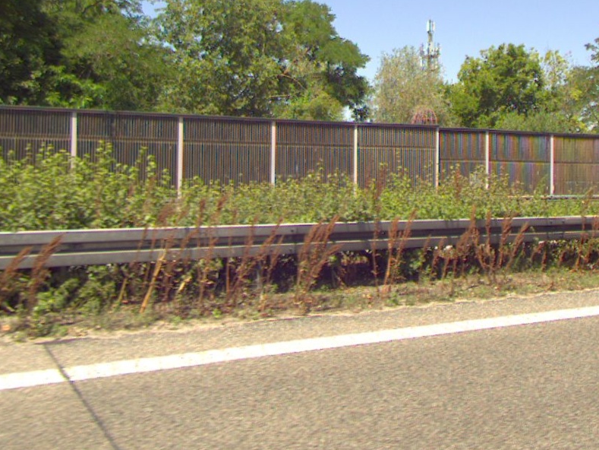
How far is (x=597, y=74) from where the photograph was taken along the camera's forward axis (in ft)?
194

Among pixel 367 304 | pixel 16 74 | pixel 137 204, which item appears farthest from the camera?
pixel 16 74

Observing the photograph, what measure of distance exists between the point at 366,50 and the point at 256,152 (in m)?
12.4

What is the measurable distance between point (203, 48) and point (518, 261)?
29292 mm

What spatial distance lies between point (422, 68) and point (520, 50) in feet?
29.3

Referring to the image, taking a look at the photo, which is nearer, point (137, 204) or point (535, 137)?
point (137, 204)

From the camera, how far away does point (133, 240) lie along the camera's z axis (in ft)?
22.8

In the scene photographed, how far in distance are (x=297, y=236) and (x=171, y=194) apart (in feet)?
4.49

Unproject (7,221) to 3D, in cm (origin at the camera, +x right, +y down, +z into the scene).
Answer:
(-252, -4, 662)

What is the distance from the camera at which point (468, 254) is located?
9.48 metres

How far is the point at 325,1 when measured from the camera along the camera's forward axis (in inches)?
1648

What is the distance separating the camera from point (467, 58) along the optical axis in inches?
1977

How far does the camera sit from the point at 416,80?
37.0 metres

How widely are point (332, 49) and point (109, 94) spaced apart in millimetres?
13440

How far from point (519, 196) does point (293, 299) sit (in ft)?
13.5

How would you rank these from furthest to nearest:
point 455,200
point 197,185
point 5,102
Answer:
point 5,102 > point 455,200 > point 197,185

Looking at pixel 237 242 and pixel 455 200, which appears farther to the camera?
pixel 455 200

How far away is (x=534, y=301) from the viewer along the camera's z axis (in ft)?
24.3

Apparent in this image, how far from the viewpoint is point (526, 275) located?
885 cm

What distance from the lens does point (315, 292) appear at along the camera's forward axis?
23.9 ft

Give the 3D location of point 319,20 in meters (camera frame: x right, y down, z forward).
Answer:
(1.09, -10.75, 40.01)

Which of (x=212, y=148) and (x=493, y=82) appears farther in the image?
(x=493, y=82)

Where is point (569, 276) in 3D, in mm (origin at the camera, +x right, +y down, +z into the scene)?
(3157, 567, 8673)
